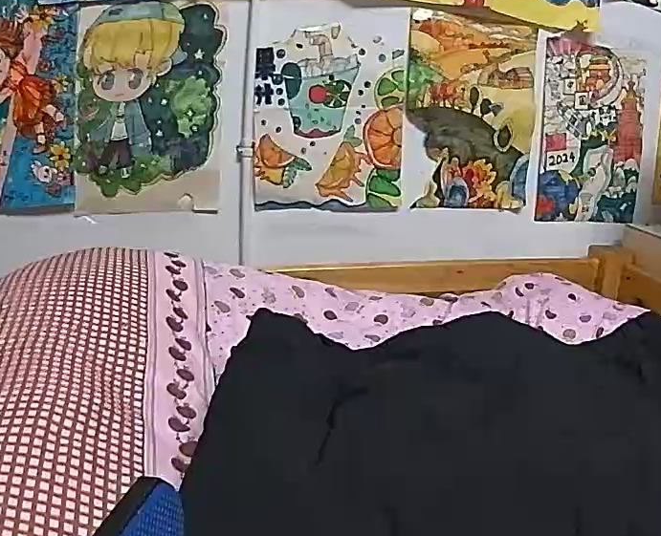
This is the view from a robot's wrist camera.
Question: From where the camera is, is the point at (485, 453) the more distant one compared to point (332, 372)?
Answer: no

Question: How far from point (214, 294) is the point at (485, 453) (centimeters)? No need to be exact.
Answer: Best guess: 40 centimeters.

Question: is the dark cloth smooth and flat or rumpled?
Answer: a bit rumpled

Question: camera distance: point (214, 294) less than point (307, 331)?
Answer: no

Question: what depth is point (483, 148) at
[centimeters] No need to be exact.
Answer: Looks like 105 centimeters.

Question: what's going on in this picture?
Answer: a bed with pink patterned bedding and a big piece of dark fabric sits against a white wall hung with colorful drawings.

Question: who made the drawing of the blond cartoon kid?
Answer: i can't tell who drew it from the photo.

